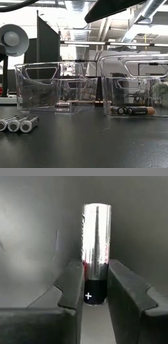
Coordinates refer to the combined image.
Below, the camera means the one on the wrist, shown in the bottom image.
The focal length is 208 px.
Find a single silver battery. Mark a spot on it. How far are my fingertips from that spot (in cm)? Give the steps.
Where the fingertips would meet: pixel (94, 271), depth ≈ 11.0 cm
Single silver battery: pixel (96, 246), depth ≈ 9.9 cm
Forward = object depth - fingertip depth = 9.9 - 11.0 = -1.1 cm
Right of the fingertips ≈ 0.0 cm
Down from the fingertips ≈ -1.4 cm
Total distance = √(forward² + right² + down²) = √((-1.1)² + 0.0² + (-1.4)²) = 1.8 cm
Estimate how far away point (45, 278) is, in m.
0.113
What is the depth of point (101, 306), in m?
0.112
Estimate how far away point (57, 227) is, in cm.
11.3
